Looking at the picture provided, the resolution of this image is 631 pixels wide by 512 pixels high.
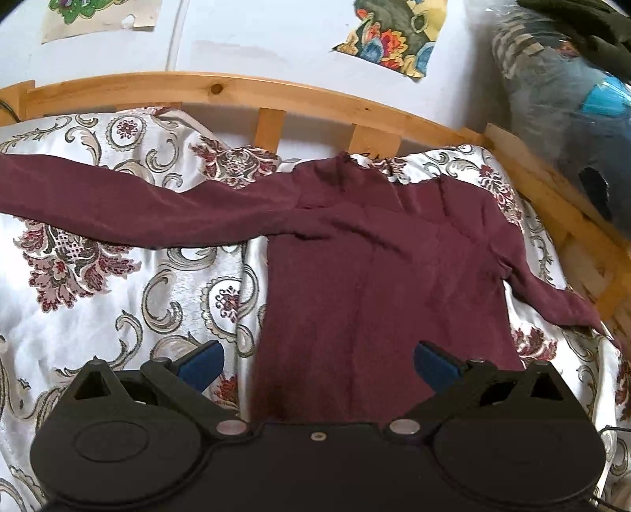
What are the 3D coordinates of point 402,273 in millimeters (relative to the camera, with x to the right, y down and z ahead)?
(111, 2, 378)

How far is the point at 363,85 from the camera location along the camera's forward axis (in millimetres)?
538

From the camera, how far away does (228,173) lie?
439 mm

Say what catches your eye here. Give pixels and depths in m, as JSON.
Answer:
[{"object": "patterned bedspread", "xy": [98, 284], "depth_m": 0.236}, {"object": "wooden bed rail", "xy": [245, 91], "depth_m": 0.422}]

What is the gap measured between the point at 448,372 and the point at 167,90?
0.53 m

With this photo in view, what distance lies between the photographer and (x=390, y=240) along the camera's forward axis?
1.277 feet

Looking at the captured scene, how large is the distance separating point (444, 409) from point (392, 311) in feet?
0.87

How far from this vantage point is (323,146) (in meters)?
0.56

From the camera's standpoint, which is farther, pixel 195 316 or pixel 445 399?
pixel 195 316

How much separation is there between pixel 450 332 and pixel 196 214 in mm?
350

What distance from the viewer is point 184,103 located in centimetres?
41.1

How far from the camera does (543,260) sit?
1.541ft

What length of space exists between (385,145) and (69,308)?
61.6 centimetres

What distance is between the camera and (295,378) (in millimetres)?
246

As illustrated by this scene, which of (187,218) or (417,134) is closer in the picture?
(187,218)

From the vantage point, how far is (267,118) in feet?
1.55

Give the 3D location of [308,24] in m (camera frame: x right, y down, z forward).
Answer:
(-0.020, -0.476, 0.417)

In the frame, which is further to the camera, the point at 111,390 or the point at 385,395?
the point at 385,395
